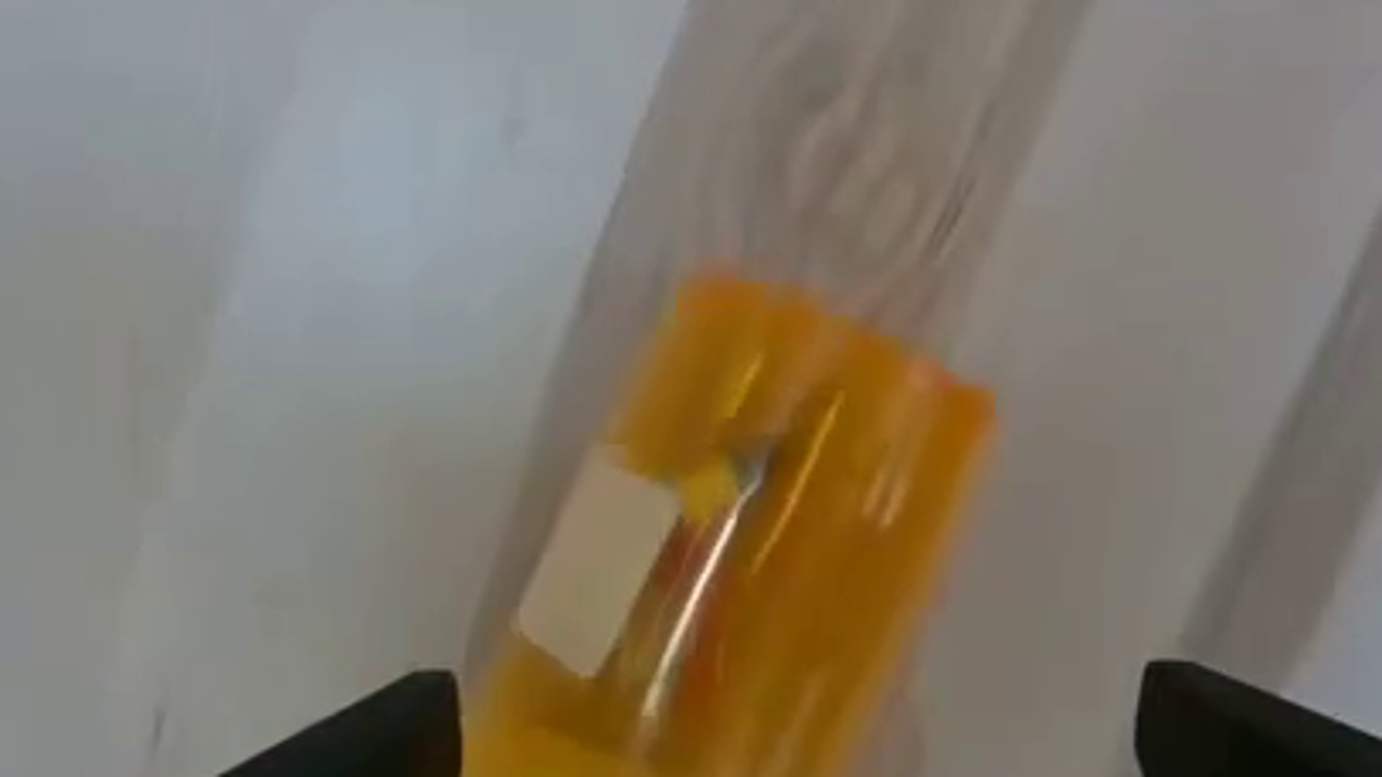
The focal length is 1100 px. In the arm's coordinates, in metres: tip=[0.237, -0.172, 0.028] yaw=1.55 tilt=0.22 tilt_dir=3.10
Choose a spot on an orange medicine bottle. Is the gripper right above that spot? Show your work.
Orange medicine bottle: pixel (735, 632)
Going straight down, the gripper lands at: (781, 671)
Gap right in the picture ≈ -0.005 m
Gap up in the picture ≈ 0.005 m
Picture right, in the arm's axes = (cos(yaw), sin(yaw)) = (cos(1.55), sin(1.55)) = (0.021, 1.000)
Picture up, in the arm's axes = (-sin(yaw), cos(yaw)) = (-1.000, 0.021)
Move = gap right * picture right + gap up * picture up = -0.005 * (0.021, 1.000) + 0.005 * (-1.000, 0.021) = (-0.005, -0.005) m
New position = tip + move = (0.237, -0.172) + (-0.005, -0.005) = (0.232, -0.177) m
Length of the move = sqrt((-0.005)^2 + (-0.005)^2) = 0.007 m
Lined up (within 0.02 m)? 0.007 < 0.02, so yes
